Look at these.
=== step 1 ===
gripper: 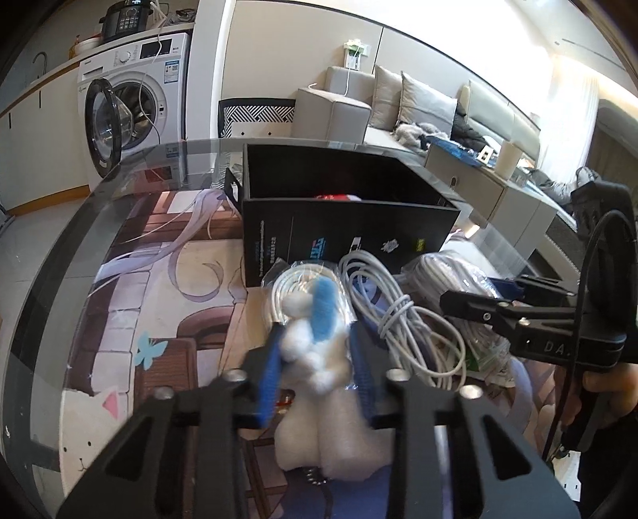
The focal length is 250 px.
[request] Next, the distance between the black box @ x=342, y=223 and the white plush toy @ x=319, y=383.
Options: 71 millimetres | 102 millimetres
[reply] 102 millimetres
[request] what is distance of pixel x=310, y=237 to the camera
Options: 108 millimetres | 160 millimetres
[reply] 160 millimetres
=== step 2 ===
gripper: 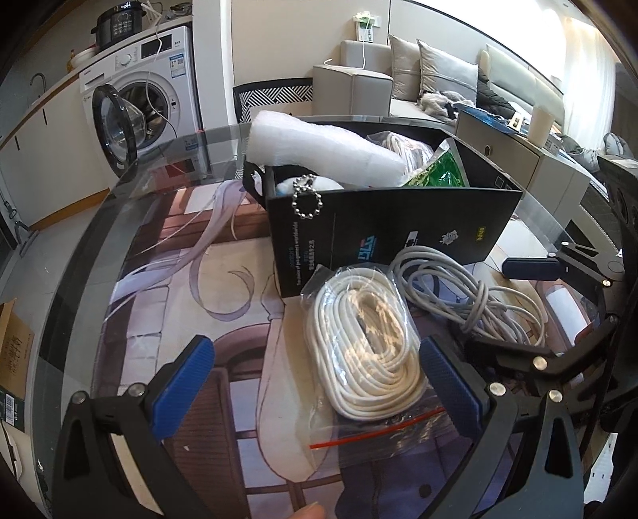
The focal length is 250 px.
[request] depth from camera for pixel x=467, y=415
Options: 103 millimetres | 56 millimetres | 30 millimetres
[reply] 56 millimetres
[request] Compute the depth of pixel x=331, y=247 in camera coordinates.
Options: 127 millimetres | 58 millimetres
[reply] 127 millimetres
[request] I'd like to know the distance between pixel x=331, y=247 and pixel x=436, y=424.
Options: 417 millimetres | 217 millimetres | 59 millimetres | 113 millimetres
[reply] 113 millimetres
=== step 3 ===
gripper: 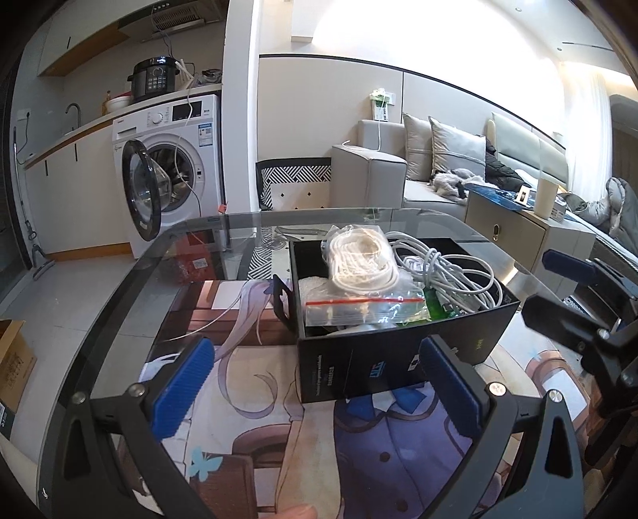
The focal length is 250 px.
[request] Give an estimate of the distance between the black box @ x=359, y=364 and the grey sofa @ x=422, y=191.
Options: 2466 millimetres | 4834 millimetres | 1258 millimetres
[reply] 1258 millimetres
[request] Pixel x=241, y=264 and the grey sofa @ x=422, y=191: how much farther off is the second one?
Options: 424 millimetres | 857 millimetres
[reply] 857 millimetres
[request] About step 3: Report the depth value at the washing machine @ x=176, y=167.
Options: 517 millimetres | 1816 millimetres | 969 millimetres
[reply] 969 millimetres
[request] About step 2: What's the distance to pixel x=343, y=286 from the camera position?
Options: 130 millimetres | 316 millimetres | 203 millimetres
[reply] 130 millimetres
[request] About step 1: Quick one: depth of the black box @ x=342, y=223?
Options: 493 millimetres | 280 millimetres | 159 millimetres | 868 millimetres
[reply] 159 millimetres
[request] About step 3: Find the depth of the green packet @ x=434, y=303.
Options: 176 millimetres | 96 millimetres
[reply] 176 millimetres
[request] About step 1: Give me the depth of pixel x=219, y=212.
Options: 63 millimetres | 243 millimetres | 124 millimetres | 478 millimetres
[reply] 243 millimetres
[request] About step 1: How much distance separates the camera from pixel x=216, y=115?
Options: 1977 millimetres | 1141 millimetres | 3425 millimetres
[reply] 1141 millimetres
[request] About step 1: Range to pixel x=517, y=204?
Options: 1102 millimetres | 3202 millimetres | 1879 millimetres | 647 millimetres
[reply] 647 millimetres
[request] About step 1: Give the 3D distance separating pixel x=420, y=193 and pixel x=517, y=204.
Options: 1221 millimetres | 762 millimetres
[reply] 762 millimetres
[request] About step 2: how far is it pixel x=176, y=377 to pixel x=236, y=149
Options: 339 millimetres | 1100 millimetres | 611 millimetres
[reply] 339 millimetres
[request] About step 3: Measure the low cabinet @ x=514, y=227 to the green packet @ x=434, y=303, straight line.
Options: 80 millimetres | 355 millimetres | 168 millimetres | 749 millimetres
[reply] 749 millimetres
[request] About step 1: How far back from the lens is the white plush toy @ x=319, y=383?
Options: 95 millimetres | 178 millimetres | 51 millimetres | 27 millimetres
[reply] 95 millimetres
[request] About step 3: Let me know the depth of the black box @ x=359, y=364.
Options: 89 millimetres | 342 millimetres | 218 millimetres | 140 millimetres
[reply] 140 millimetres
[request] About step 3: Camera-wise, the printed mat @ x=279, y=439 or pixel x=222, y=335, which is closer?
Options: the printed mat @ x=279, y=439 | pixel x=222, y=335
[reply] the printed mat @ x=279, y=439
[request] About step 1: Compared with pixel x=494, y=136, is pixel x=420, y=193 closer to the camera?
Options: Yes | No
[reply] Yes
